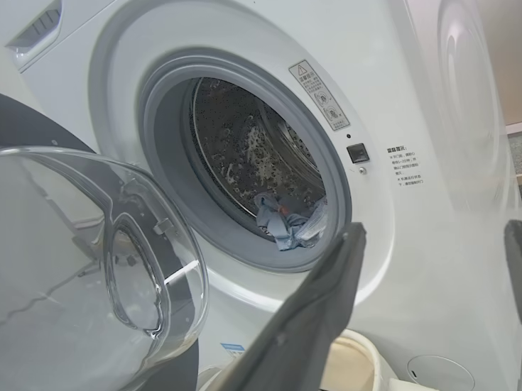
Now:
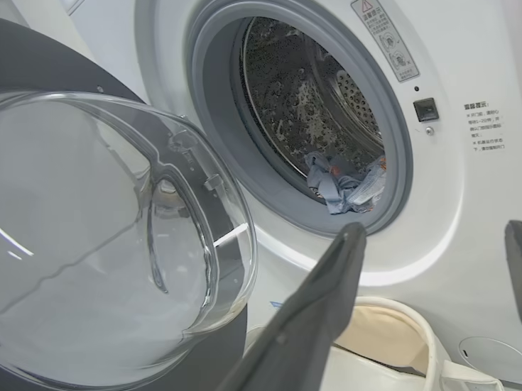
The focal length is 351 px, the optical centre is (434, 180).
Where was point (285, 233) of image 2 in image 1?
[234, 273]
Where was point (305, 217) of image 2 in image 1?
[254, 255]
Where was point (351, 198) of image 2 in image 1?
[299, 234]
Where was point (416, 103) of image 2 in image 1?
[349, 148]
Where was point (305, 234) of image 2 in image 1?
[254, 271]
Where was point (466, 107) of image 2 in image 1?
[389, 150]
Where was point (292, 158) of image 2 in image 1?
[241, 200]
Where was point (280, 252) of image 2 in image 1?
[228, 290]
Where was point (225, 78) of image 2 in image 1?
[176, 128]
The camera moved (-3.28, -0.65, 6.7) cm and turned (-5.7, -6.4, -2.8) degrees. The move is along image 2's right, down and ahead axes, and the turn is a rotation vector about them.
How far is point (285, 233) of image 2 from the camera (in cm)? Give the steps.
Same point in image 1: (234, 273)
Lens distortion: small
Without the rotation = (234, 273) rotated by (5.7, 6.4, 2.8) degrees = (283, 224)
Shift in y = 224 - 233 = -9 px, too small to triangulate
Depth by eye ≈ 58.7 cm
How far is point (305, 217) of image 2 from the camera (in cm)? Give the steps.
Same point in image 1: (254, 255)
Lens distortion: small
Without the rotation = (254, 255) rotated by (5.7, 6.4, 2.8) degrees = (301, 209)
Shift in y = 209 - 217 = -8 px, too small to triangulate
Depth by eye ≈ 56.0 cm
